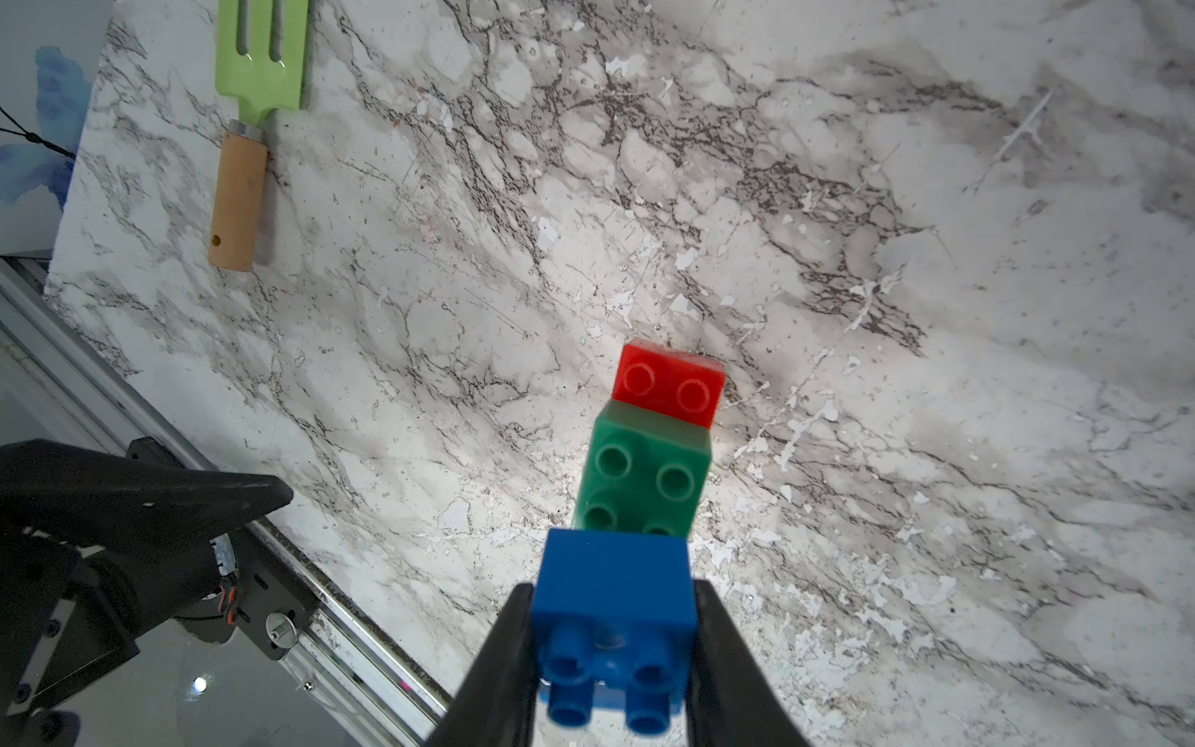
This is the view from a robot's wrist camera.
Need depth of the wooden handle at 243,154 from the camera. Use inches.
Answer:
10.5 in
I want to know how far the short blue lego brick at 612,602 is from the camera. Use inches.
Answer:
3.2 in
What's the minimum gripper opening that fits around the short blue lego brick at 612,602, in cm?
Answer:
3.1 cm
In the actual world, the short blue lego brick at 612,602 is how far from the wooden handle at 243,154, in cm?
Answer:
34.2 cm
